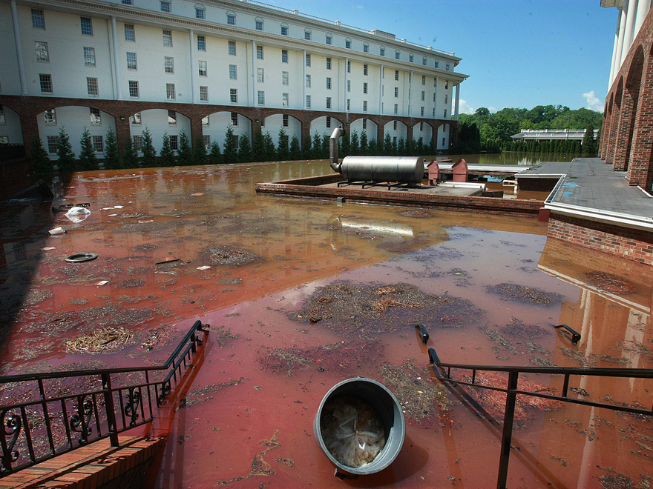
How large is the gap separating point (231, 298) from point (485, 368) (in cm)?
444

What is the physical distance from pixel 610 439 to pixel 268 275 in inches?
212

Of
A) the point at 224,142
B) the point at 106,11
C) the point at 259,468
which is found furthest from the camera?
the point at 224,142

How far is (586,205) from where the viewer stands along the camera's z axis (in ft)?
31.7

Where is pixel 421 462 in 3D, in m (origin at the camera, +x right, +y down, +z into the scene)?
(0.75, 1.74, 3.36)

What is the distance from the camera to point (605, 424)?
12.4 feet

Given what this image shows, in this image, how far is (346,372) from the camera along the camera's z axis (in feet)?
14.9

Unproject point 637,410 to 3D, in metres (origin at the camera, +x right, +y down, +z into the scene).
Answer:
(1.44, 0.77, 1.98)

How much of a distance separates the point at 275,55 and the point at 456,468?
42544mm

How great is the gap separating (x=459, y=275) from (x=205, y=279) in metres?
4.57

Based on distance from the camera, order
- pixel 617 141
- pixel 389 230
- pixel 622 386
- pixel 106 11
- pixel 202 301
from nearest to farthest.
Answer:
pixel 622 386, pixel 202 301, pixel 389 230, pixel 617 141, pixel 106 11

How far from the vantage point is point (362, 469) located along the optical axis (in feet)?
10.1

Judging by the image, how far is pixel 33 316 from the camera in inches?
227

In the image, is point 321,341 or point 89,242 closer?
point 321,341

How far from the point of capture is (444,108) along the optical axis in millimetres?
60097

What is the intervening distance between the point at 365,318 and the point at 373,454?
8.67ft

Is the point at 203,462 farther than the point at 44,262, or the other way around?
the point at 44,262

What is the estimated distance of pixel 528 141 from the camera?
260 ft

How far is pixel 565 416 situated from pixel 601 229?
6769 millimetres

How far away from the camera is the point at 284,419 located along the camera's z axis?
3.81m

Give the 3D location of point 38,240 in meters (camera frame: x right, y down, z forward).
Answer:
(-6.88, -0.10, 9.87)

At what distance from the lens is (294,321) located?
5748mm

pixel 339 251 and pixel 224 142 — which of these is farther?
pixel 224 142
